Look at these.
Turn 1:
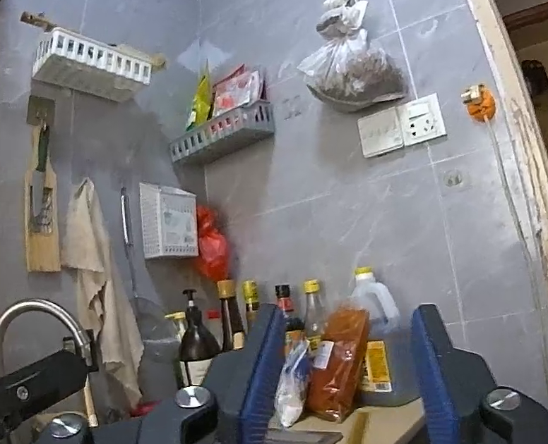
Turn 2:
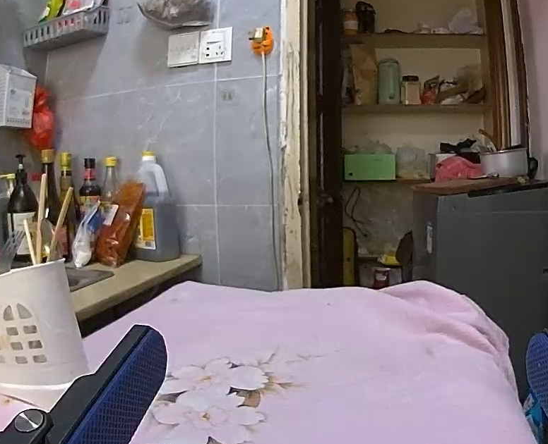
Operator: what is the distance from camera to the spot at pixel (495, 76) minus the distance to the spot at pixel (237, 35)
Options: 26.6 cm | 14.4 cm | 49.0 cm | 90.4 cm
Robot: 90.4 cm
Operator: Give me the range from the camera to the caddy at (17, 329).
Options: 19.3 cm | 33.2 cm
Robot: 33.2 cm
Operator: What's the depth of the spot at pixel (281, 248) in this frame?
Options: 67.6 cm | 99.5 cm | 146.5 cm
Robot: 99.5 cm
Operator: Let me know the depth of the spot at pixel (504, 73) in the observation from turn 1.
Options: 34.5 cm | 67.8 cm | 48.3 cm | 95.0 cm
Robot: 67.8 cm
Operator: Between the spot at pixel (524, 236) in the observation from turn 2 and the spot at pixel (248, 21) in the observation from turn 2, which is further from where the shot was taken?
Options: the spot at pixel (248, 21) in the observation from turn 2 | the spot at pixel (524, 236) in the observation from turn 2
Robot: the spot at pixel (524, 236) in the observation from turn 2
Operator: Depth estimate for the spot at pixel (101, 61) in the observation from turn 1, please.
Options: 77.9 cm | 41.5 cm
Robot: 77.9 cm
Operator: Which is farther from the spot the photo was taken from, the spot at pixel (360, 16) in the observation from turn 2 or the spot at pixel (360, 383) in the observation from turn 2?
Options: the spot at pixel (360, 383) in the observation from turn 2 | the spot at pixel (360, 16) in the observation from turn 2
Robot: the spot at pixel (360, 16) in the observation from turn 2
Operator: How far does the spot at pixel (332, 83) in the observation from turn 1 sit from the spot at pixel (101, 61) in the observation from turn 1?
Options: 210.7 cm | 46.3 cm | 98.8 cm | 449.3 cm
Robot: 46.3 cm
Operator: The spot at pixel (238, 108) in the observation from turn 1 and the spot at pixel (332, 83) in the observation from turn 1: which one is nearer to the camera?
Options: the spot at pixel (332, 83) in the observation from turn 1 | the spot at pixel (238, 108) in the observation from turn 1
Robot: the spot at pixel (332, 83) in the observation from turn 1
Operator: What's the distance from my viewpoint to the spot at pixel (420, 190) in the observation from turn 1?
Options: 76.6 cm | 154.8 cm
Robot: 76.6 cm
